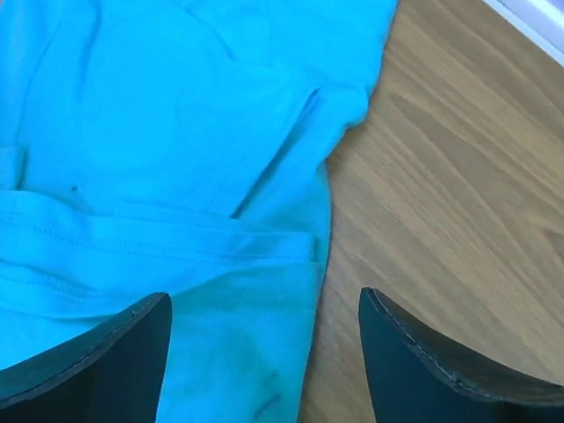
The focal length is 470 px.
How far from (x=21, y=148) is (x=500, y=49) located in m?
0.248

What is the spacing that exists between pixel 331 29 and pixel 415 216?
101mm

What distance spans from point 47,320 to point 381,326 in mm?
163

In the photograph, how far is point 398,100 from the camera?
0.763ft

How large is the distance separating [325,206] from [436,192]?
53mm

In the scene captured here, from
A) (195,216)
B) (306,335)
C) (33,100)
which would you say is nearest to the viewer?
(306,335)

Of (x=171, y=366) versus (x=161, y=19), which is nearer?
(x=171, y=366)

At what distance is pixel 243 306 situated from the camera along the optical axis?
20.5 cm

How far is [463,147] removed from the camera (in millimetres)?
221

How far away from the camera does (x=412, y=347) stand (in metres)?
0.093

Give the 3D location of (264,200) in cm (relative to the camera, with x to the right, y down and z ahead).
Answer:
(-0.8, -0.5, 21.5)

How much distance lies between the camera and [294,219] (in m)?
0.211

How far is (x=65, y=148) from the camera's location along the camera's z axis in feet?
0.784

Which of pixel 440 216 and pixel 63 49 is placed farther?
pixel 63 49

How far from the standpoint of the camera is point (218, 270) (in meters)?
0.212

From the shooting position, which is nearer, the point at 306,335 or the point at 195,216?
the point at 306,335

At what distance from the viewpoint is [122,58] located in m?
0.251

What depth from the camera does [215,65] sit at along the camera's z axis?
240mm

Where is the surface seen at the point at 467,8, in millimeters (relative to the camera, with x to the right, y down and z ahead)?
(94, -103, 241)

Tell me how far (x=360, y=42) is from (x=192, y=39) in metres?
0.087

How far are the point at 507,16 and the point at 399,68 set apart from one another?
59mm

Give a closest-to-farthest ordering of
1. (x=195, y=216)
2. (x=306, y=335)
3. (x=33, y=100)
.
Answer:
(x=306, y=335) < (x=195, y=216) < (x=33, y=100)

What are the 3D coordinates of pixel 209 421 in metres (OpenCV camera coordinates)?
(-0.031, 0.090, 0.193)
